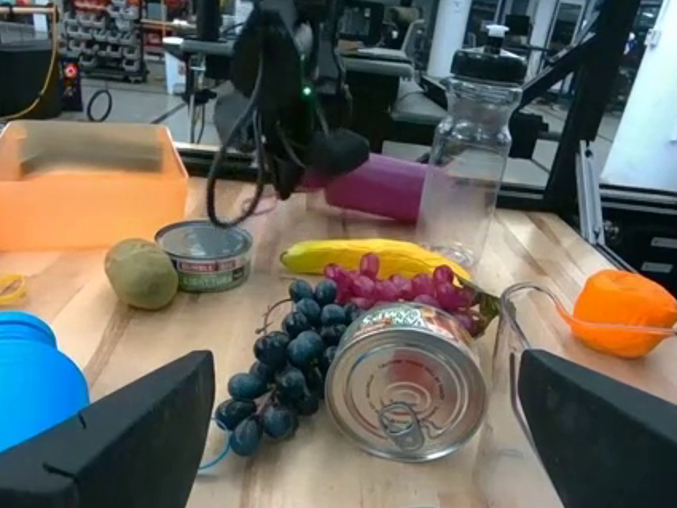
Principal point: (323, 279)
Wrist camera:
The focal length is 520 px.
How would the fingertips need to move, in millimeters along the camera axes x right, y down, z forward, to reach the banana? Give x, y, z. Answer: [64, -37, 356]
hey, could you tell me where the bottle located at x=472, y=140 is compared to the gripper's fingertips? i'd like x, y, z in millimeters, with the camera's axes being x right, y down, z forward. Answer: [132, -150, 379]
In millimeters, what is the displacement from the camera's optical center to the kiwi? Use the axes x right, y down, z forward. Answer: [-139, -9, 389]
